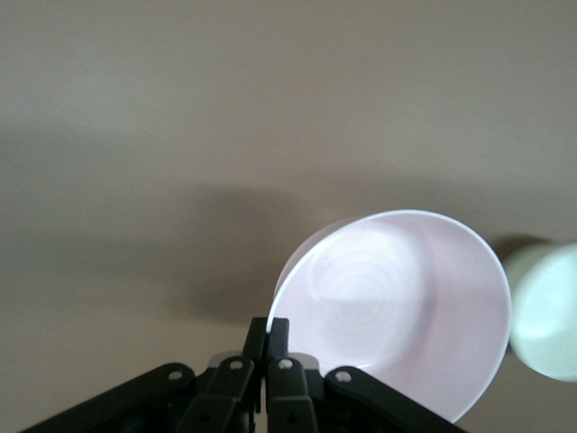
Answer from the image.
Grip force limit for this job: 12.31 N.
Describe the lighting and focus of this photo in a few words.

Dim, uneven light with soft focus.

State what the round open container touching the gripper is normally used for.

It is normally used for holding food or drink.

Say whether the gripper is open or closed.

The gripper looks closed, with its fingertips together at the rim of a container.

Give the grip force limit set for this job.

The grip force limit is 12.31 N.

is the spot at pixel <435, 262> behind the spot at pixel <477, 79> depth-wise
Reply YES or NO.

NO.

